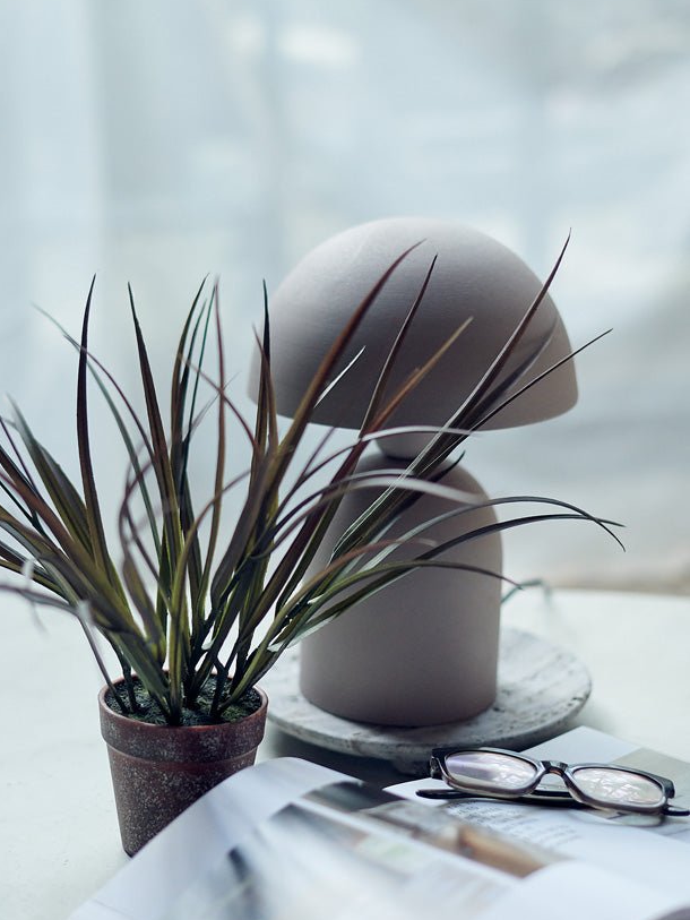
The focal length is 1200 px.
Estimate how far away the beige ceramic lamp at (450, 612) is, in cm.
84.1
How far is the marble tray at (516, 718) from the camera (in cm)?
87.5
